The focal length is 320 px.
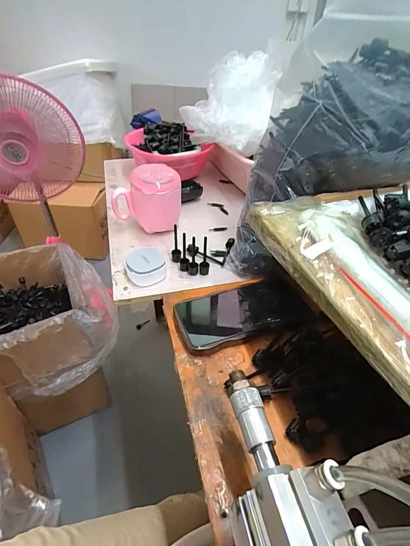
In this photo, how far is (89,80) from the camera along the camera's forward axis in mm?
1395

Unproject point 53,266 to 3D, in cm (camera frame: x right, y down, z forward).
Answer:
(-47.3, -2.1, 99.0)

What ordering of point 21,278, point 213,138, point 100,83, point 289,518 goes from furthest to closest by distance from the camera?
point 100,83
point 21,278
point 213,138
point 289,518

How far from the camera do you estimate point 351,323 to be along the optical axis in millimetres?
218

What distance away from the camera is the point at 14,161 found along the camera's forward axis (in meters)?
0.831

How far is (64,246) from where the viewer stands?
3.240 feet

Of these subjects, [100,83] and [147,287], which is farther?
[100,83]

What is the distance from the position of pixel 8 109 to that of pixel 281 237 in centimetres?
87.1

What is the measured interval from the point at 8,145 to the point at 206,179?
517 millimetres

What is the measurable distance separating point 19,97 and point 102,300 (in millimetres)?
572

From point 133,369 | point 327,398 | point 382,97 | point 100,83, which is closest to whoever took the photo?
point 327,398

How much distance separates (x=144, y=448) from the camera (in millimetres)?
1081

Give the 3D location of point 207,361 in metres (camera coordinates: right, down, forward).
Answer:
(0.003, 0.099, 0.355)

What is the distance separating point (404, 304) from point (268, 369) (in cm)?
17.1

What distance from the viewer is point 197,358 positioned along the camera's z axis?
14.06 inches

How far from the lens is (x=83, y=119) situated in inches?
58.02

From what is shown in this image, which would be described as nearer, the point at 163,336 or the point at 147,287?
the point at 147,287

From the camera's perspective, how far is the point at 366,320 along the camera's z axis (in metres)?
0.214

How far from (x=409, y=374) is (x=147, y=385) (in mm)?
1151

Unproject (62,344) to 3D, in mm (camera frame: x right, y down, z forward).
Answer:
(-343, 171, 761)

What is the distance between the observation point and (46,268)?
98.6cm

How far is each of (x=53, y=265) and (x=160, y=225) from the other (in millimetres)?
610

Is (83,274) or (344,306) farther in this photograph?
(83,274)
